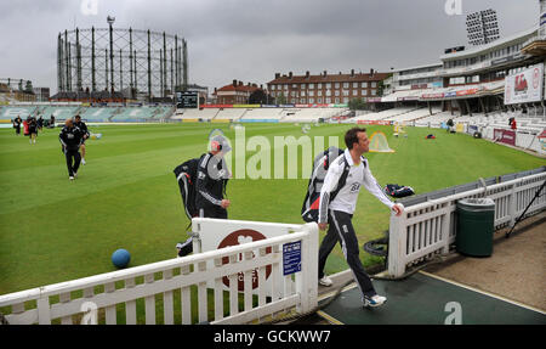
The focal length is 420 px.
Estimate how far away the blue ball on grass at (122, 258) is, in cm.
598.4
